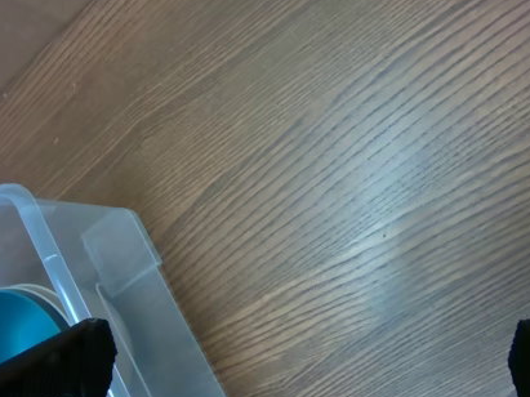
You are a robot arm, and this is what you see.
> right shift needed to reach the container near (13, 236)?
no
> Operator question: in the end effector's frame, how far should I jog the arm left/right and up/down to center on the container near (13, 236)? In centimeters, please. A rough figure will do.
left: 26 cm; down: 12 cm
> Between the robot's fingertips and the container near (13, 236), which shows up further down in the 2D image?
the robot's fingertips
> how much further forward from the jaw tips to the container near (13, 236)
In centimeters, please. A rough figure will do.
24 cm
